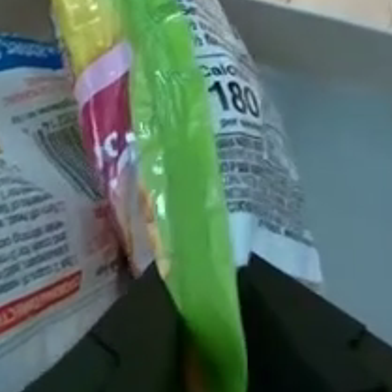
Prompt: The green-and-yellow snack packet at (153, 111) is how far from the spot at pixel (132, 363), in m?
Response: ~0.03m

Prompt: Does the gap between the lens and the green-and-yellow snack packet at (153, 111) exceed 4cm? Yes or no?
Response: yes

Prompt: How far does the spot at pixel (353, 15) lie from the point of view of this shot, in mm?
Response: ~222mm

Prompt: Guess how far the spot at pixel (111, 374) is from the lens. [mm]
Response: ~65mm

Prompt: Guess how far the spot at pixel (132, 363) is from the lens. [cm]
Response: ~7cm

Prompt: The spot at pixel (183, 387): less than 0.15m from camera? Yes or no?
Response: yes

